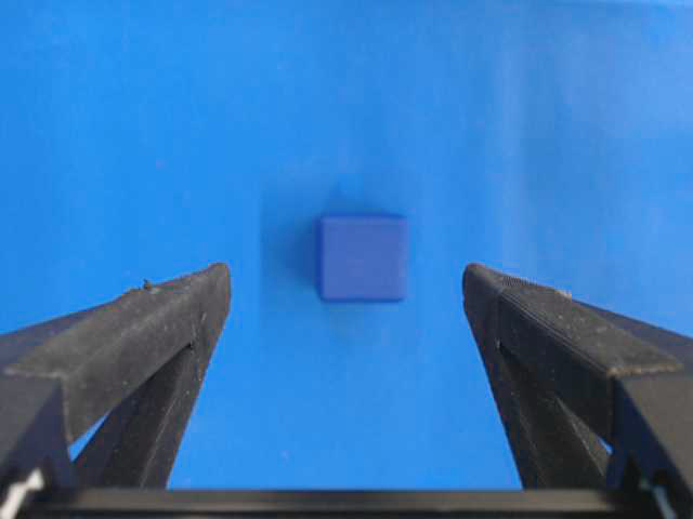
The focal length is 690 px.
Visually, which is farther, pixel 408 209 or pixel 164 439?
pixel 408 209

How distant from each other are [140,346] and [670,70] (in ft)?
1.003

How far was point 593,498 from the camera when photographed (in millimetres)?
89

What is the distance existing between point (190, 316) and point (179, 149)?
0.637 feet

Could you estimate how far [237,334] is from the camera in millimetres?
325

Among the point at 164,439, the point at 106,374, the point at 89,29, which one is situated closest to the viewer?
the point at 106,374

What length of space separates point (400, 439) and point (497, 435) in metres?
0.048

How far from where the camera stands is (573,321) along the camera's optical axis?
0.374 ft

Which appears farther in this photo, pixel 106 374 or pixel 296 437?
pixel 296 437

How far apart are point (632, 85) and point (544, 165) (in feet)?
0.187

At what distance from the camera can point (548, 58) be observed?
323mm

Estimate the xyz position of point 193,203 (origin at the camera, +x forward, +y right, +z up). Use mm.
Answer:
(319, -65, 24)

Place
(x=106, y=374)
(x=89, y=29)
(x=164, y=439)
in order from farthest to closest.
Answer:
(x=89, y=29), (x=164, y=439), (x=106, y=374)

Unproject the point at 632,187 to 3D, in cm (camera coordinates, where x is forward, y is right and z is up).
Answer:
(33.1, 14.4, 3.3)

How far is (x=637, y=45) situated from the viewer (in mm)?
325

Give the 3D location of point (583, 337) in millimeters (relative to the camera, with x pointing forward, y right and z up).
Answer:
(106, 38, -13)

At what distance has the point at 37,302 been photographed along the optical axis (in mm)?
318

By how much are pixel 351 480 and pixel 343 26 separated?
0.216 metres

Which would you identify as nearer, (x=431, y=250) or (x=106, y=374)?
(x=106, y=374)

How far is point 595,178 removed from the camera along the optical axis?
0.329 m

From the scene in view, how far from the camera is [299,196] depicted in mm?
322

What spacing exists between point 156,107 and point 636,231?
23.5 centimetres

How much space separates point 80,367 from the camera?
96mm
